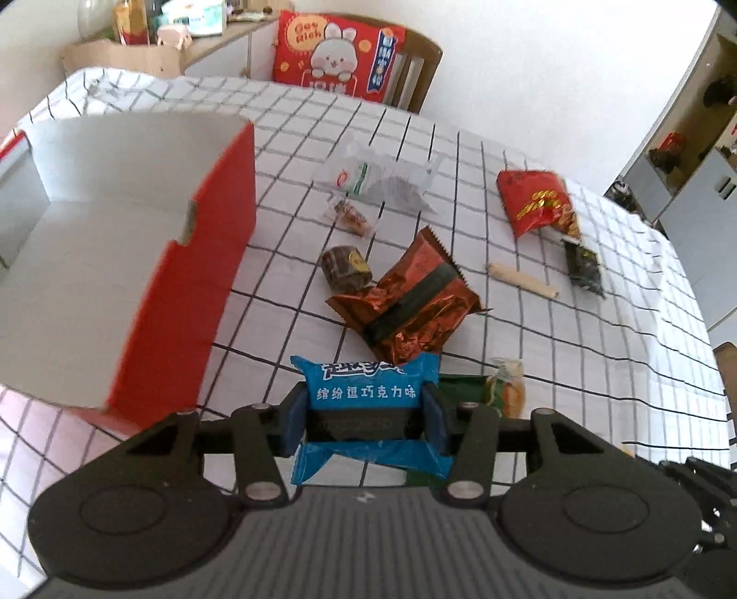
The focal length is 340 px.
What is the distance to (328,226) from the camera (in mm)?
306

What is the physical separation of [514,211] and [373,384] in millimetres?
304

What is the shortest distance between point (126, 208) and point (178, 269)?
0.201 meters

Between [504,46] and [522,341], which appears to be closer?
[522,341]

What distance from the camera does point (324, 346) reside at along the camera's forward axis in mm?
246

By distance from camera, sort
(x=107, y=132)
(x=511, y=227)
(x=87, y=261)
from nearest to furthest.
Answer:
(x=107, y=132) < (x=87, y=261) < (x=511, y=227)

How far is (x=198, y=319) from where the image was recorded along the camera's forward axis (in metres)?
0.192

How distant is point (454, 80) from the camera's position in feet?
2.891

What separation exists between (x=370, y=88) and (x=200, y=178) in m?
0.787

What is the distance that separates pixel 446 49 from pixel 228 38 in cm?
63.5

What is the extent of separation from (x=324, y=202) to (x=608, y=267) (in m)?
0.368

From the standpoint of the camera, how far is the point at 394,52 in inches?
30.46

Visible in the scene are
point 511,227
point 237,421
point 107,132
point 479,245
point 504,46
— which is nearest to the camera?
point 237,421

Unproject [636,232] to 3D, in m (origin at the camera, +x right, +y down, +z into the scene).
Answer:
(0.468, -0.129, 0.449)

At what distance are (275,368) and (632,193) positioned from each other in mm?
3036

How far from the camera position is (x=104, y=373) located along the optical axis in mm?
194

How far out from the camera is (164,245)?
25.9 centimetres

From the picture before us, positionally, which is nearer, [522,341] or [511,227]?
[522,341]

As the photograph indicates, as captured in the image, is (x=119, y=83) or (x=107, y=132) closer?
(x=107, y=132)

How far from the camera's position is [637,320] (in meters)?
0.331

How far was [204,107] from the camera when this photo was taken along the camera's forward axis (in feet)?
1.274

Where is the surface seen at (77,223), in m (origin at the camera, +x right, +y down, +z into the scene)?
(-0.292, -0.085, 0.250)

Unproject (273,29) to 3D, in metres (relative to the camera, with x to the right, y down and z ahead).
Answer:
(-0.246, -0.746, 0.679)
